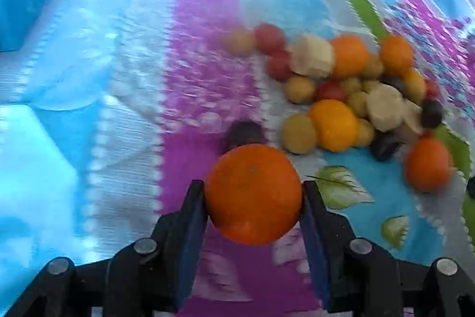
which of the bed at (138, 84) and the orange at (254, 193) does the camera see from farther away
The farther one is the bed.
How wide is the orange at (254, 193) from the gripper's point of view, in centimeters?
About 3.5 cm.
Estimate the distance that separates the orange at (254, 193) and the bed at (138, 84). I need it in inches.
~4.6 in
